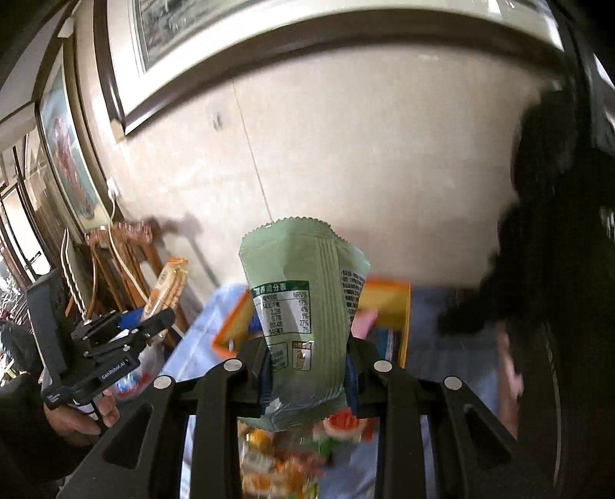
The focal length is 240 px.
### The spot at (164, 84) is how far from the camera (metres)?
0.333m from the camera.

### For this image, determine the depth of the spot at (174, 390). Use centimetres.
Estimated at 6.1cm.

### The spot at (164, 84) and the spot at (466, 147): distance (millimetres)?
About 605mm, straight-line.

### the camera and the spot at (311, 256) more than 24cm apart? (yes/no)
No.

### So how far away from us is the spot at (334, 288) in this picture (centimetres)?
The camera is 9.9cm from the spot at (334, 288).

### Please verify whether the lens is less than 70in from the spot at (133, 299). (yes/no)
Yes.

